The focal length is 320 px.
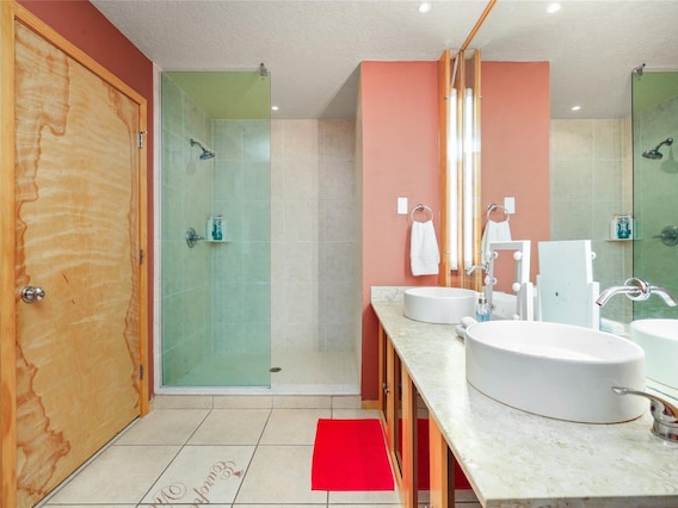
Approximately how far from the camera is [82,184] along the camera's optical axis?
64.2 inches

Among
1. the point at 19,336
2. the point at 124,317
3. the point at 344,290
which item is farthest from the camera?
the point at 344,290

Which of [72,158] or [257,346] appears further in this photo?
[257,346]

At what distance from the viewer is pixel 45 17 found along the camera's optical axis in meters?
1.45

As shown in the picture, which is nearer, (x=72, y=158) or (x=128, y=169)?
(x=72, y=158)

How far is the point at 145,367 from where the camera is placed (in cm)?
212

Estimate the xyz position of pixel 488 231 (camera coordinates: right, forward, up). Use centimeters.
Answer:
(76, 162, 11)

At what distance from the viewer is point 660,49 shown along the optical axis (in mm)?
704

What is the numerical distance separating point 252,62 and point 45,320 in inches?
74.4

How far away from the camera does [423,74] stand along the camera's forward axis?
2138mm

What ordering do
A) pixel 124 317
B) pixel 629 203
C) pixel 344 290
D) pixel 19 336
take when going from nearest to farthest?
1. pixel 629 203
2. pixel 19 336
3. pixel 124 317
4. pixel 344 290

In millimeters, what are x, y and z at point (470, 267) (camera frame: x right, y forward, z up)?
(734, 1772, -77)

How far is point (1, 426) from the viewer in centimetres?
124

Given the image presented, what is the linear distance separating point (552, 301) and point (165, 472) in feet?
6.18

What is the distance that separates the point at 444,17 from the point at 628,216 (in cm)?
150

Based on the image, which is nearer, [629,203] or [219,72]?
[629,203]

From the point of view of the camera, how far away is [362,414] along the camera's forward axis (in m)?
2.11

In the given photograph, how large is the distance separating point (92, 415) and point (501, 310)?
2.10 m

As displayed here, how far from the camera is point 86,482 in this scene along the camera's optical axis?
5.04ft

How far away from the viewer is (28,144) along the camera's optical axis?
1.36 metres

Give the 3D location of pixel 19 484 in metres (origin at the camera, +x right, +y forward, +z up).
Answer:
(-1.26, 1.32, -0.92)

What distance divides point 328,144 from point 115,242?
6.55 feet

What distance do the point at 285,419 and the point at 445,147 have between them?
6.56 ft
